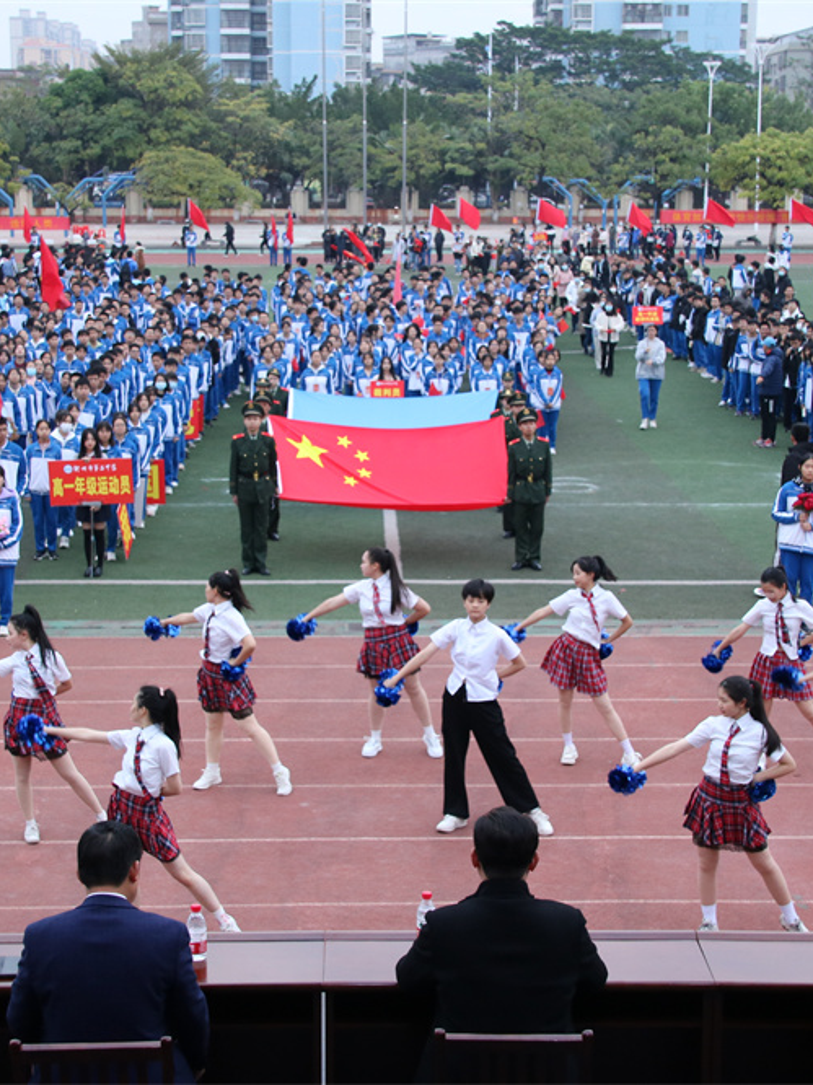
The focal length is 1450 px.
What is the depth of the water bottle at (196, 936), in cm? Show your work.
Edges: (193, 903), (202, 960)
Actual span ≈ 20.1 cm
Span in pixels = √((202 - 193)² + (960 - 903)²) = 58 px
Depth = focal length × actual span / span in pixels = 1450 × 20.1 / 58 = 502.5 cm
